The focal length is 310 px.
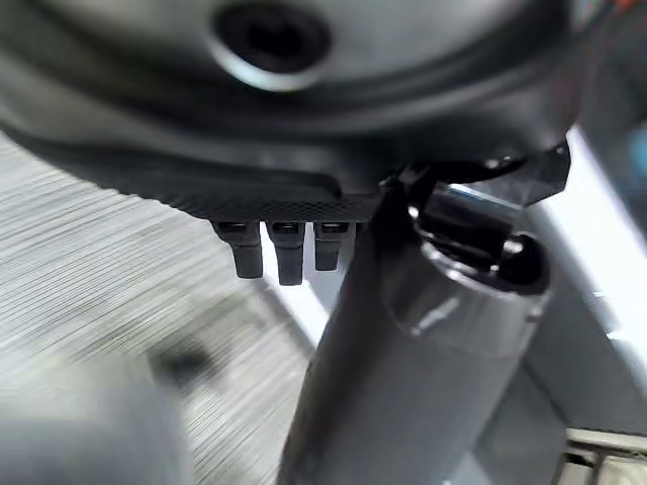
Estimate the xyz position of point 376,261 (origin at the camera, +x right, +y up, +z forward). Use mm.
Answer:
(9, -2, 74)

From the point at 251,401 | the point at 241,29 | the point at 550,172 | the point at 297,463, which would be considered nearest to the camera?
the point at 241,29

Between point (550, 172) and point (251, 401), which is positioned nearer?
point (550, 172)

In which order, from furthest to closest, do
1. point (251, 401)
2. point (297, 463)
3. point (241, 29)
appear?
point (251, 401), point (297, 463), point (241, 29)

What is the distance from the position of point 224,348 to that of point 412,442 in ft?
1.917

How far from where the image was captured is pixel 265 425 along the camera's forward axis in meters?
0.581

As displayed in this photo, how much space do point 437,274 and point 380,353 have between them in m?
0.026

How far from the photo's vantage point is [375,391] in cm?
8.0

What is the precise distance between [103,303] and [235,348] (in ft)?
0.813

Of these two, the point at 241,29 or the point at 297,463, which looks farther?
the point at 297,463

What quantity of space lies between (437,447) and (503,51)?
3.46 inches

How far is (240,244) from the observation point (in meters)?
0.135

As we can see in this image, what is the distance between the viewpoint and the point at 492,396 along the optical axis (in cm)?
7.5

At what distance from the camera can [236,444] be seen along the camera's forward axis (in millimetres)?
559

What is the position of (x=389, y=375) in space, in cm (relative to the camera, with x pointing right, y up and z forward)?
(1.3, -3.0, 7.6)

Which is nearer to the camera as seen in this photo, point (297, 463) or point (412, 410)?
point (412, 410)

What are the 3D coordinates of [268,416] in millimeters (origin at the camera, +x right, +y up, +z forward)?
(-134, -311, 587)

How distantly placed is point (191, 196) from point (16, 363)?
68.2 cm

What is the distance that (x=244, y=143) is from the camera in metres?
0.061

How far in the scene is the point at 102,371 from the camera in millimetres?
532

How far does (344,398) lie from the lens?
8.7cm

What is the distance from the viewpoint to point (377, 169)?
0.068 meters
